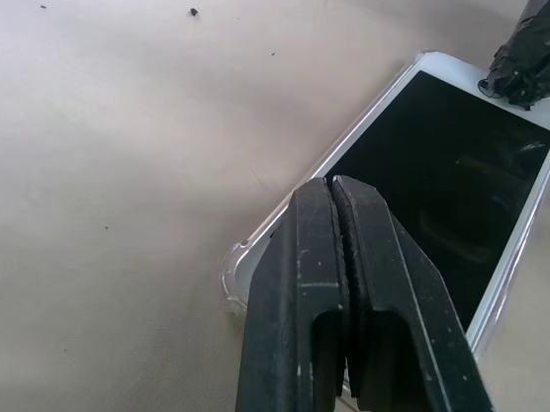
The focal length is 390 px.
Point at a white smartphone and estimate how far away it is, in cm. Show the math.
Position in the image: (458, 160)
Edge pixels: (377, 96), (526, 238)
Size in the image = √((526 − 377)² + (238 − 96)²) = 206 px
Actual size ≈ 6.5 cm
Distance from the camera = focal length × actual size ÷ size in the image = 390 × 6.5 ÷ 206 = 12.3 cm
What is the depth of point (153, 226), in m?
0.104
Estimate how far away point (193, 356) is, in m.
0.088
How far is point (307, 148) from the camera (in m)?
0.124
